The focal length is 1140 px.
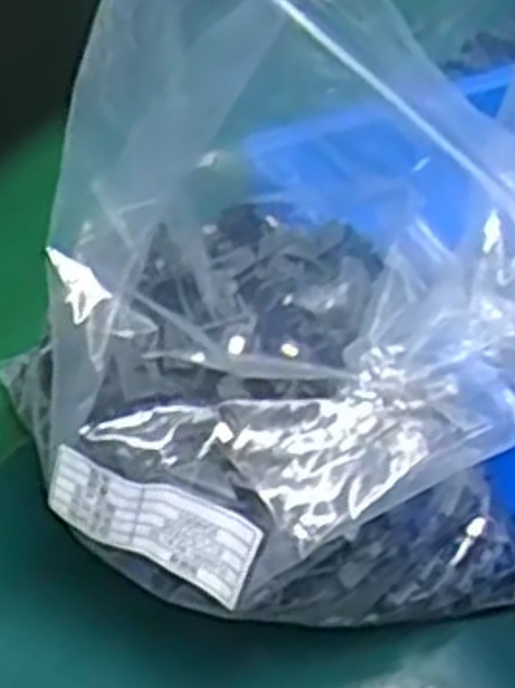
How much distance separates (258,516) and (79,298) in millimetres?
87

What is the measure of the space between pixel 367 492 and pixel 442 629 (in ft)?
0.41

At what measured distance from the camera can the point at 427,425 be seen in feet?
1.19

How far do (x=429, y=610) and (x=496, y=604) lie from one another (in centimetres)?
3.8

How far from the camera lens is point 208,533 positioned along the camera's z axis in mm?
362

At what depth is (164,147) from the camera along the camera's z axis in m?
0.39

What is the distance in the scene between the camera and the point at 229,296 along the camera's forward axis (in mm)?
416

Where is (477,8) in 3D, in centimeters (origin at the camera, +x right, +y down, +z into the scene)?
(6.9, -10.6, 38.9)

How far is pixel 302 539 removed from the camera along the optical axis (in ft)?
1.15

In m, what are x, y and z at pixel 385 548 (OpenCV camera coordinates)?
(0.044, 0.071, 0.397)

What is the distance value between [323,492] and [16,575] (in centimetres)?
14.4

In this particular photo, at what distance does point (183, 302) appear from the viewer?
42.1cm

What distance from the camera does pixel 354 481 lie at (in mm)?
352

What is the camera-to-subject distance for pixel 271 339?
415 millimetres

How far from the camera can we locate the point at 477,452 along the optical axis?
36.5 cm

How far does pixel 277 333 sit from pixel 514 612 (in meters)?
0.16

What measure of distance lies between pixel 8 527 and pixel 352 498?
6.31 inches

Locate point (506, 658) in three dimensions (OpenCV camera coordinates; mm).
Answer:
(98, 125, 455)
